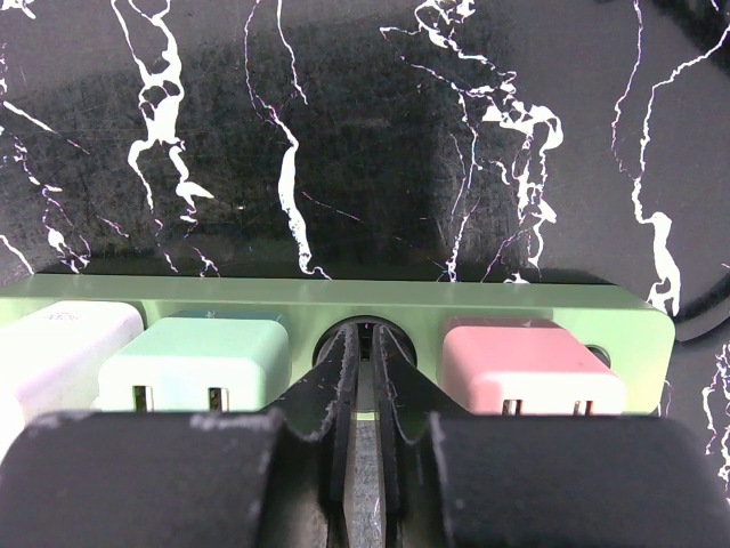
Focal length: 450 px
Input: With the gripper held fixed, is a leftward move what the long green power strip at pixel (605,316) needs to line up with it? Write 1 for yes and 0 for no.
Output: 1
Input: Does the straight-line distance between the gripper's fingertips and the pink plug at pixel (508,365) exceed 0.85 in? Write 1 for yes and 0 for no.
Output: 1
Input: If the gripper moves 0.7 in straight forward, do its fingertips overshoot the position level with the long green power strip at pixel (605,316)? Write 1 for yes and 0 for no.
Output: 1
